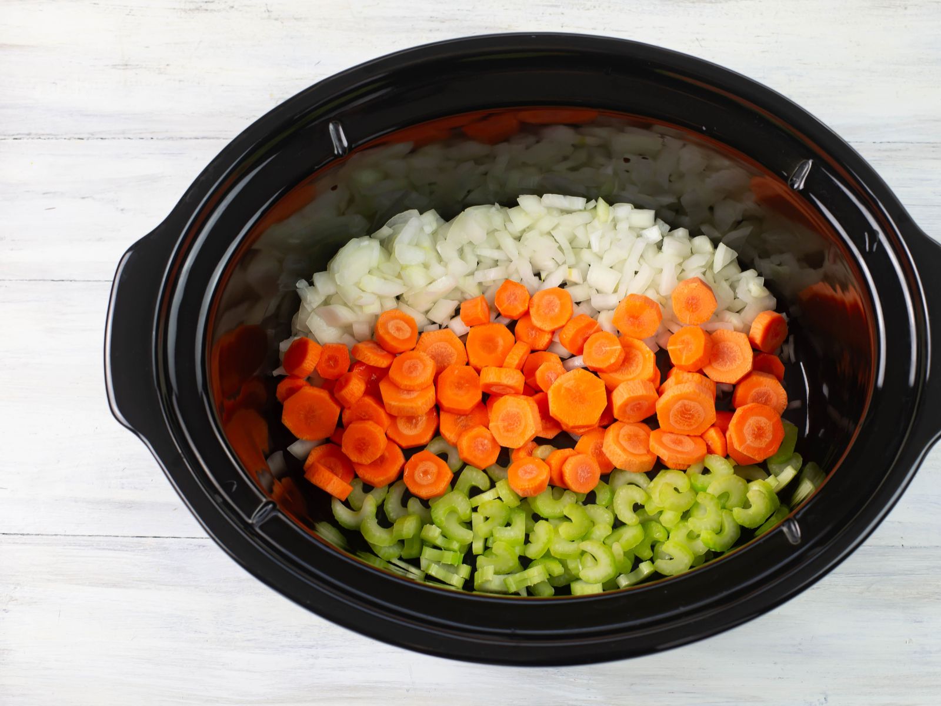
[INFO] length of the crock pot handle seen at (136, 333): 83 millimeters
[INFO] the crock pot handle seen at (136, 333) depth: 462 millimeters
